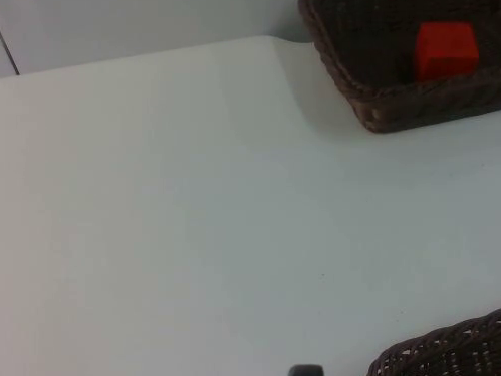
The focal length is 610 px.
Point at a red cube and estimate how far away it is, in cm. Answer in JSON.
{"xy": [446, 50], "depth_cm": 57.9}
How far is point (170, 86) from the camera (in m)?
0.651
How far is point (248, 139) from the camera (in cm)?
60.5
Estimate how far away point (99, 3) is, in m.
0.618
